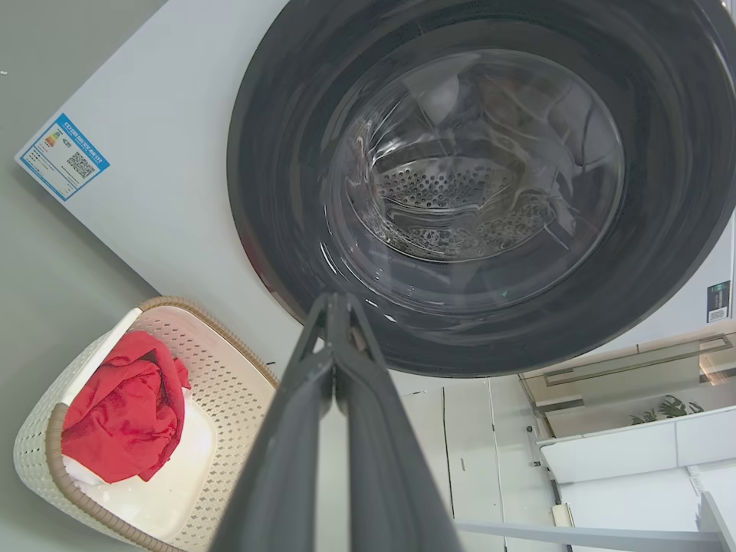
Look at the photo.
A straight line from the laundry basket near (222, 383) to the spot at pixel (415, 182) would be 38.9 centimetres long.
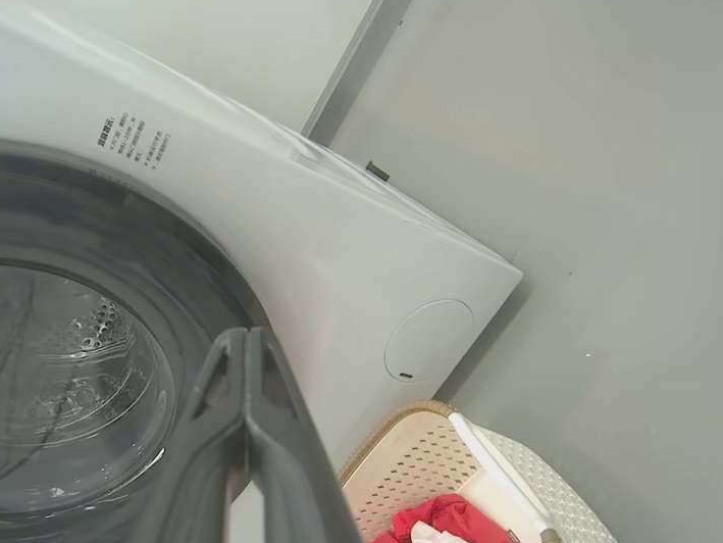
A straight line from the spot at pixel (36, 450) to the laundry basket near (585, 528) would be 51.9 centimetres long.
